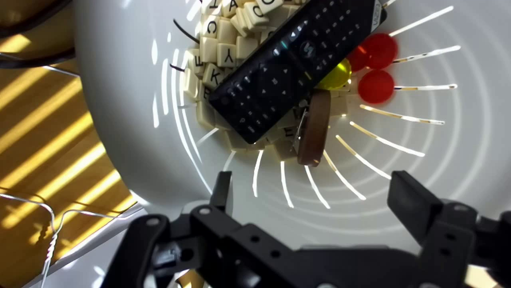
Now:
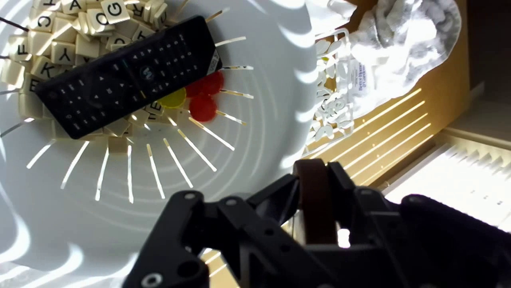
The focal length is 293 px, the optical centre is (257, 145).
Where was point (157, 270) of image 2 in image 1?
on the gripper
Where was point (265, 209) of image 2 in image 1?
on the gripper
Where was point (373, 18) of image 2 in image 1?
out of view
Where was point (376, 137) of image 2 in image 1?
out of view
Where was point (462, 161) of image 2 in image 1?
out of view
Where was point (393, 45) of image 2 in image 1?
out of view
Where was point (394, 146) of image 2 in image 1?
out of view
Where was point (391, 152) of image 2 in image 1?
out of view
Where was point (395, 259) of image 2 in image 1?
on the gripper
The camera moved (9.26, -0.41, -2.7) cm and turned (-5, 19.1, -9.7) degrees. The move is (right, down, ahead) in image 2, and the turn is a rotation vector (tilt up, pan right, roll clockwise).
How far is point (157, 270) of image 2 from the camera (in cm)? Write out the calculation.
Match in image 1: it moves with the camera, so can't triangulate
Depth by eye ~ 8.4 cm
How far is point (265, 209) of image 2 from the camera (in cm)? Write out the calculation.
Match in image 1: it moves with the camera, so can't triangulate
Depth by eye ~ 12.5 cm
